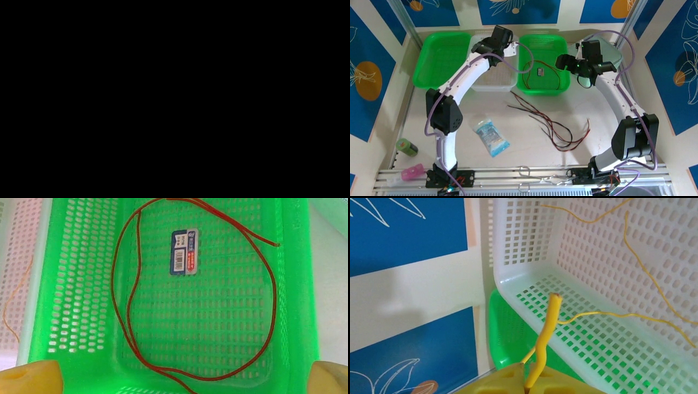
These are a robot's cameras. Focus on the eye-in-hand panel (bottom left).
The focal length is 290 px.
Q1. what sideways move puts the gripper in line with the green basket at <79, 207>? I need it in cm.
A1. 12.4 cm left

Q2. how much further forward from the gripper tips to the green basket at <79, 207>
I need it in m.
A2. 0.268 m

